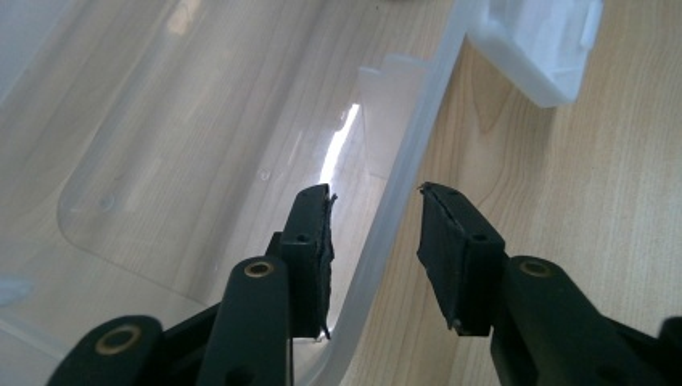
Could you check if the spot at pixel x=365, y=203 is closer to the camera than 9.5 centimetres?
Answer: No
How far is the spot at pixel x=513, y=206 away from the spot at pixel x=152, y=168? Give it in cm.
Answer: ~19.6 centimetres
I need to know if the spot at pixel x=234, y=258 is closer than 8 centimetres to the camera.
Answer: No
